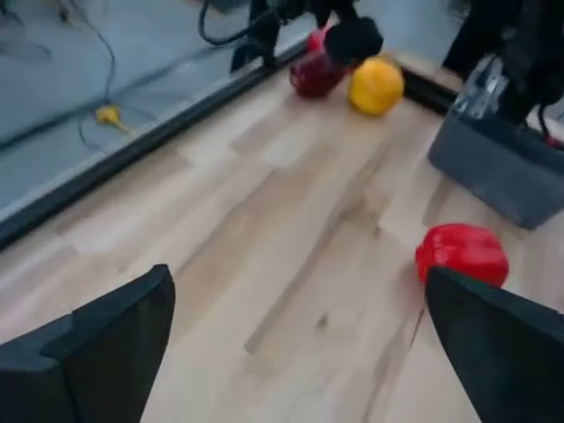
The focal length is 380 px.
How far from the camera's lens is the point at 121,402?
0.075 m

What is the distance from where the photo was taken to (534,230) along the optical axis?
522 millimetres

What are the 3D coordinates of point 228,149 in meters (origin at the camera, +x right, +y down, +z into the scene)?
(-0.071, -0.081, 0.498)

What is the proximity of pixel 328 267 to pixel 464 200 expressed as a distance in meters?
0.249

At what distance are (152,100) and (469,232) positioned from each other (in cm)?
192.9

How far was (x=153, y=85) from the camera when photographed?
6.864 ft

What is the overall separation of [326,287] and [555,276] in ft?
0.988

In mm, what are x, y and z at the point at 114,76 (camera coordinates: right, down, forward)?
(-925, -743, 2066)

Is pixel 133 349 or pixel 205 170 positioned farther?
pixel 205 170

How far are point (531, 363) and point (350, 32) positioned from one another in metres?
0.440

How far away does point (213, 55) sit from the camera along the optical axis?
241.1 centimetres

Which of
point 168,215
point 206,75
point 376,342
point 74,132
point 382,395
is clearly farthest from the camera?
point 206,75

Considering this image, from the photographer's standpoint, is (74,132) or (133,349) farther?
(74,132)

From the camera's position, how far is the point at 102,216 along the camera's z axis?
39.1 centimetres

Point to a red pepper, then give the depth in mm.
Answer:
[463, 254], 377 mm

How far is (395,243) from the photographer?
454mm

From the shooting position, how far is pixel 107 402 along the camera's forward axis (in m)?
0.069

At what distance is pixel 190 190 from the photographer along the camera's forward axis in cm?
44.0
